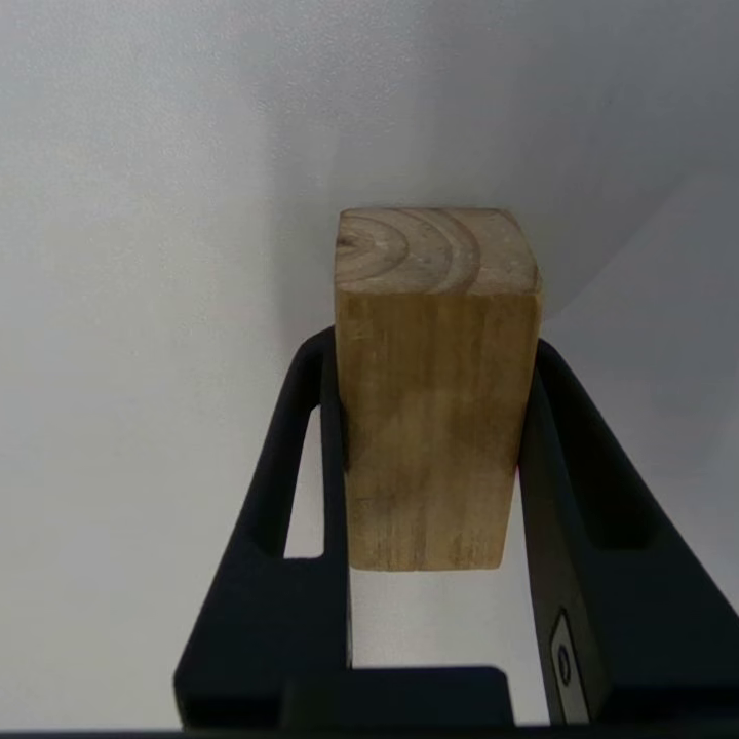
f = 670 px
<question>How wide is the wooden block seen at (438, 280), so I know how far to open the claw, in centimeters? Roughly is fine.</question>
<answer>About 3 centimeters</answer>
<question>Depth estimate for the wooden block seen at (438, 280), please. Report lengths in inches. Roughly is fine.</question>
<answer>About 4 inches</answer>
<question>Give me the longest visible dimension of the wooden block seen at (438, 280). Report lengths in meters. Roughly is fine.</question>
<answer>About 0.07 meters</answer>
